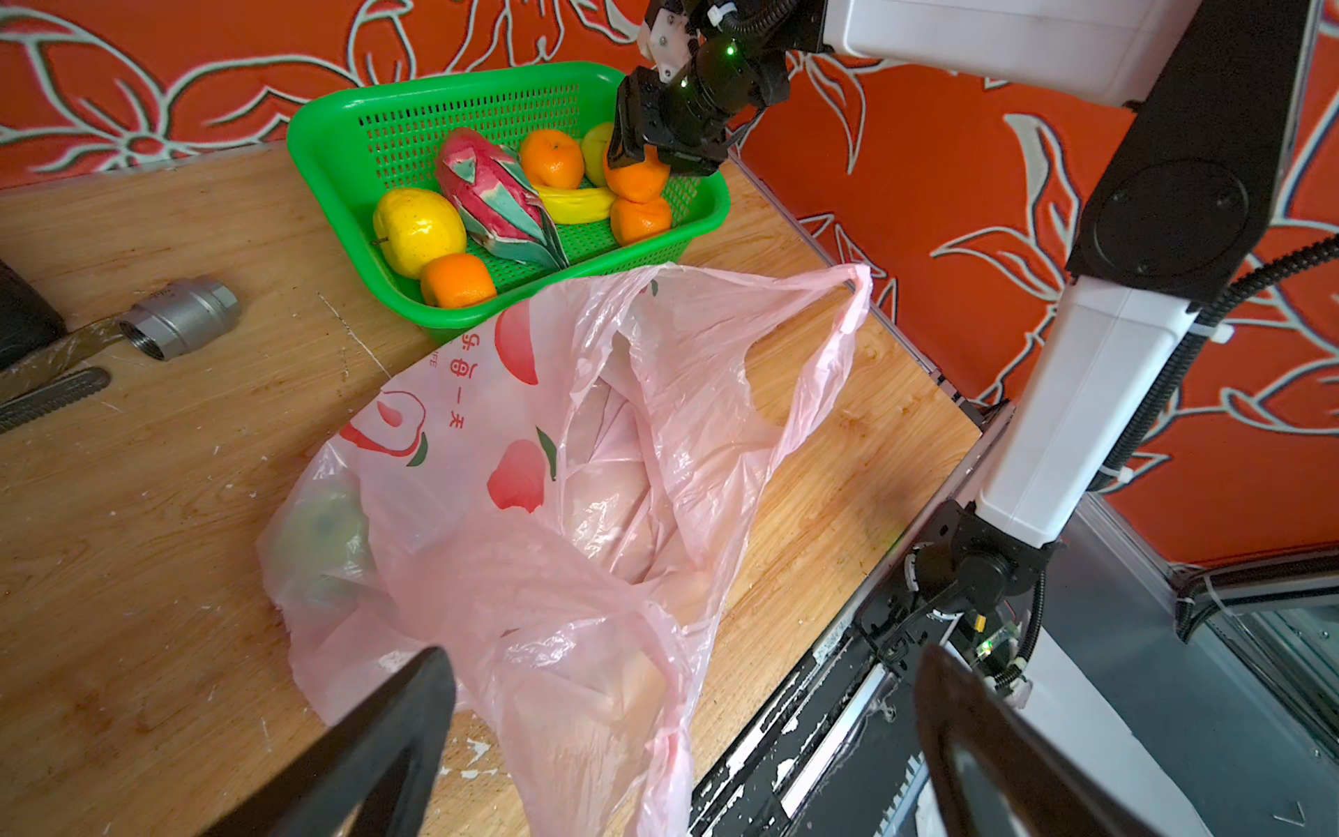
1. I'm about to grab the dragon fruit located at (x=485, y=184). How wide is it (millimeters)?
The true width of the dragon fruit located at (x=485, y=184) is 75 mm.
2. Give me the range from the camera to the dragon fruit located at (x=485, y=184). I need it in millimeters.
In camera coordinates, the dragon fruit located at (x=485, y=184) has a depth of 453 mm.
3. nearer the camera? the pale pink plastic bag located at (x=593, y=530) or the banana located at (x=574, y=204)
From the camera's viewpoint, the closer of the pale pink plastic bag located at (x=593, y=530) and the banana located at (x=574, y=204) is the pale pink plastic bag.
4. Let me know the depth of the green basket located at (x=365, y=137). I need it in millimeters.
Looking through the camera, the green basket located at (x=365, y=137) is about 454 mm away.
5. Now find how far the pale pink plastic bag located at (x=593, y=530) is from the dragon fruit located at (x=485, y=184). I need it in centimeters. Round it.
Going straight from the dragon fruit located at (x=485, y=184) to the pale pink plastic bag located at (x=593, y=530) covers 32 cm.
